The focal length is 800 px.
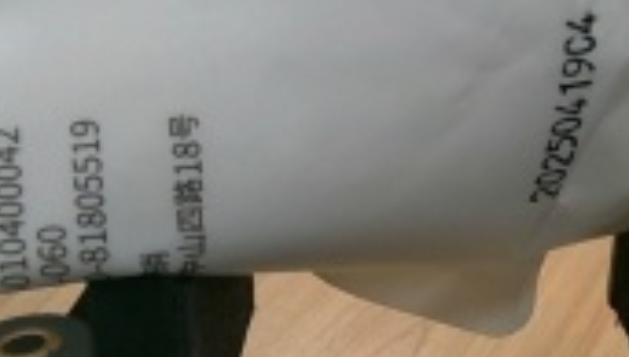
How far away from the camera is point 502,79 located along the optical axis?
6.3 cm

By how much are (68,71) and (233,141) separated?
0.042 ft

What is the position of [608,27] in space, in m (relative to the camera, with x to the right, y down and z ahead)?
(0.024, -0.012, 0.064)

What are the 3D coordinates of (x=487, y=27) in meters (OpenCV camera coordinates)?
(0.013, -0.012, 0.061)

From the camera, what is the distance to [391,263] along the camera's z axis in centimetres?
7.1

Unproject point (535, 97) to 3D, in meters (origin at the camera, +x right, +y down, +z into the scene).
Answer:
(0.018, -0.007, 0.064)

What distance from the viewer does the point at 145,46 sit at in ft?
0.190

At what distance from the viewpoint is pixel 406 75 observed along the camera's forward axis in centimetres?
6.1

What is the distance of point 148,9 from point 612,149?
41 millimetres

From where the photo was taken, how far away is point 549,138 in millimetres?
66

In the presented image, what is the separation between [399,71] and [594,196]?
24 millimetres

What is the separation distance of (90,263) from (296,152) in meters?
0.017

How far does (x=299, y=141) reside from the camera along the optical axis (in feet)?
0.199

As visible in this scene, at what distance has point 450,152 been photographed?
2.52 inches

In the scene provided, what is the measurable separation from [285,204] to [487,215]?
18mm

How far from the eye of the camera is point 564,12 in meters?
0.062

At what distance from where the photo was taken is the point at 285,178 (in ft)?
0.200
